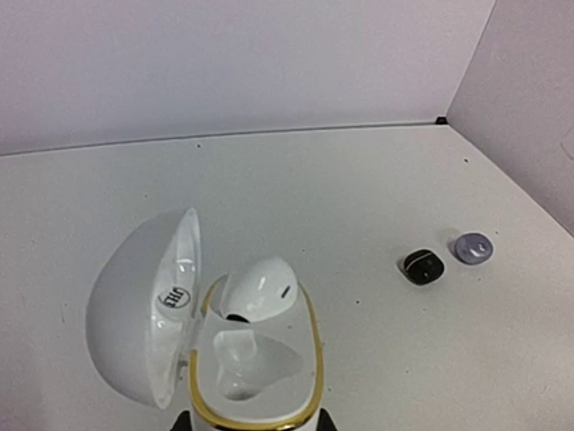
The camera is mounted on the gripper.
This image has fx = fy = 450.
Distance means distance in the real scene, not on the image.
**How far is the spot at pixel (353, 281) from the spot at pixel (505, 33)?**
69.3 centimetres

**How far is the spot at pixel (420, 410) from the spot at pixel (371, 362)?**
7.2 centimetres

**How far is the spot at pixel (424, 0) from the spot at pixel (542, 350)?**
62.2 centimetres

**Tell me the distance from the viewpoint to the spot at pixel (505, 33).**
84.5 centimetres

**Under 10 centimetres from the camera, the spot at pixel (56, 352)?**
no

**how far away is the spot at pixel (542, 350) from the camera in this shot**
51.0 centimetres

